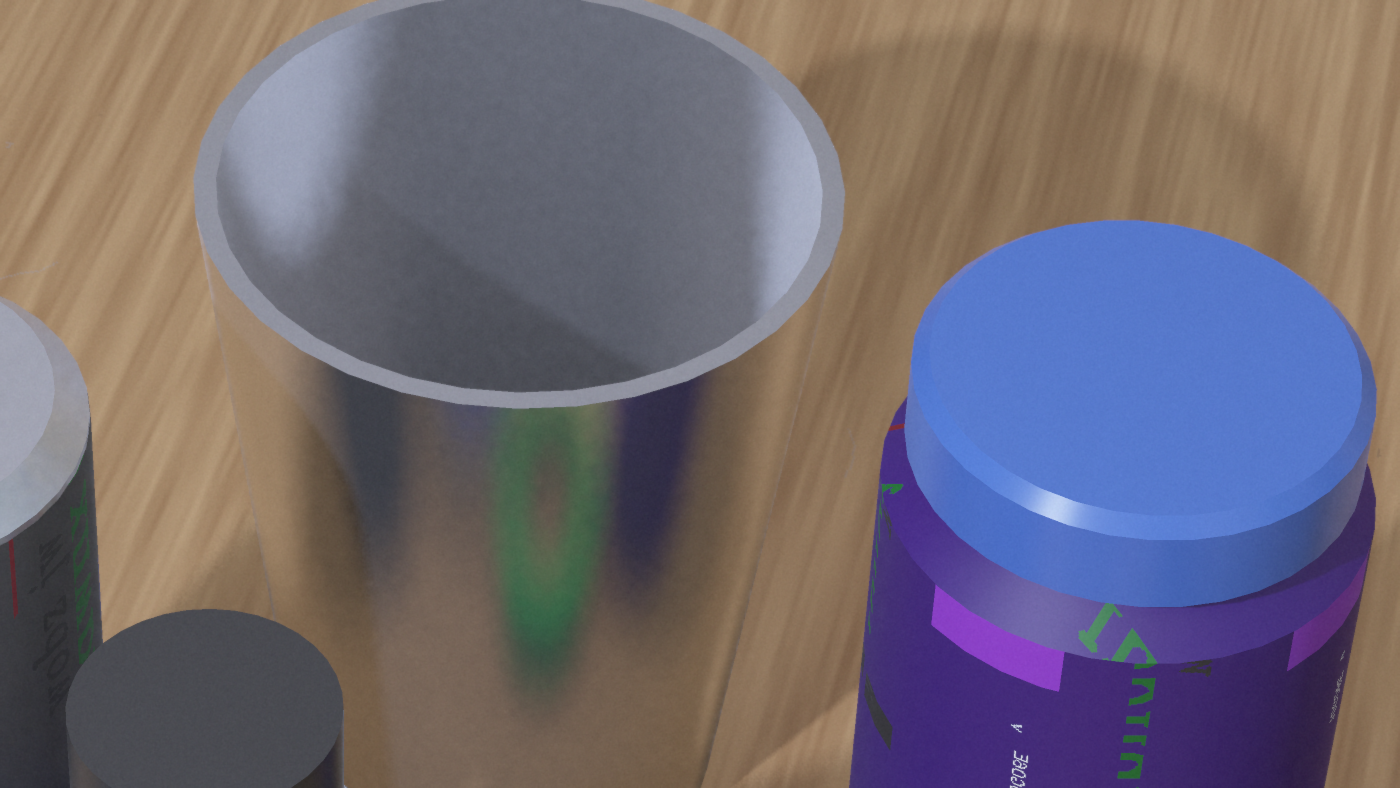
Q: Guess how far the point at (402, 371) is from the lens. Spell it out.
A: Seventy-three centimetres.
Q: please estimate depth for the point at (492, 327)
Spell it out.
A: Seventy-three centimetres.
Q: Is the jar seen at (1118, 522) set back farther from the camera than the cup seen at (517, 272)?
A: No.
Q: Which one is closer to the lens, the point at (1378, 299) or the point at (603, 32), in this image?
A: The point at (603, 32).
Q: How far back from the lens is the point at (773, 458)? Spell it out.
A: Sixty-seven centimetres.
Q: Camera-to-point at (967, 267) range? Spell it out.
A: Sixty centimetres.
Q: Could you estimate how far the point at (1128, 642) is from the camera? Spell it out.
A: Fifty-eight centimetres.
